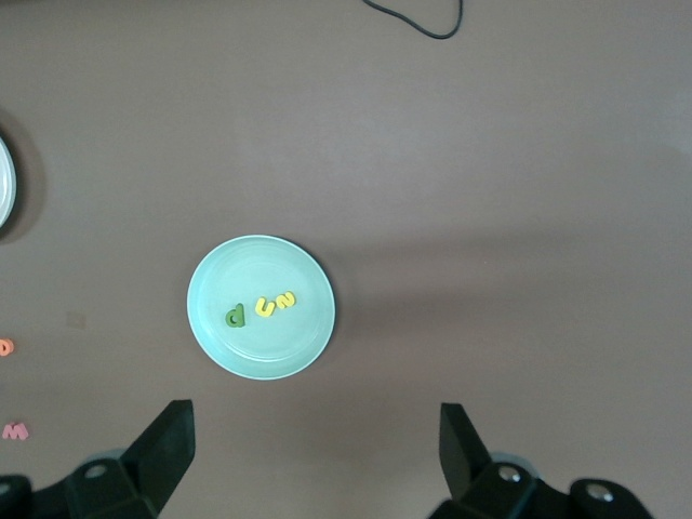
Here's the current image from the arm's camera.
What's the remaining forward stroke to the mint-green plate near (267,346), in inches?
16.1 in or so.
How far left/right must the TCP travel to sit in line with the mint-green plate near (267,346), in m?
It's 0.098 m to the left.
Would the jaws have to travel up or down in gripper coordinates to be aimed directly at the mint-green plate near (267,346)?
Go down.
